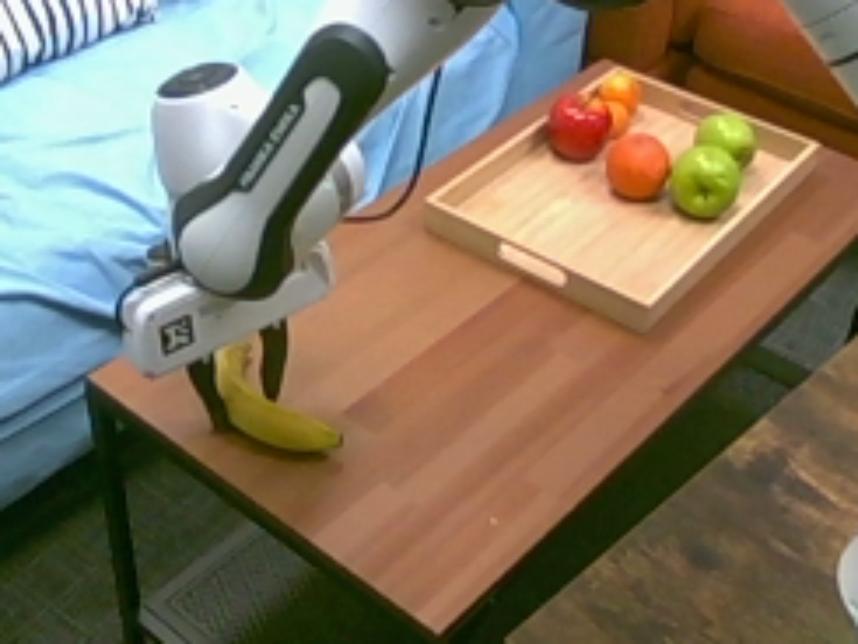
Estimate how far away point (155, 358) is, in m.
1.180
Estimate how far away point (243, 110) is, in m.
1.092
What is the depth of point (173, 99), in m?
1.091
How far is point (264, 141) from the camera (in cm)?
97.4
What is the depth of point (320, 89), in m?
0.943
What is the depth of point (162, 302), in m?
1.162
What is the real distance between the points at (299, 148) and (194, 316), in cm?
28.0
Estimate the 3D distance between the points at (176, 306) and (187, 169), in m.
0.130
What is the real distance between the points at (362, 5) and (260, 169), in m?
0.141
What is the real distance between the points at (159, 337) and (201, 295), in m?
0.050
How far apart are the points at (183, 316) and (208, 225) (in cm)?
19.0
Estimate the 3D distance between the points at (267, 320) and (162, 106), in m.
0.239
